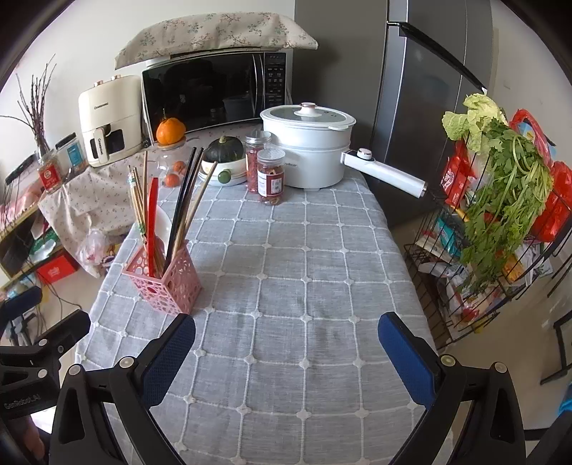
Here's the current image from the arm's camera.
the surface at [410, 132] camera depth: 54.5 centimeters.
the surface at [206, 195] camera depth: 52.0 centimeters.
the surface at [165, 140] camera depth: 44.8 centimeters.
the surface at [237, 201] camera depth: 50.2 centimeters.
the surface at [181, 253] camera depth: 26.9 centimeters.
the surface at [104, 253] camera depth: 57.0 centimeters.
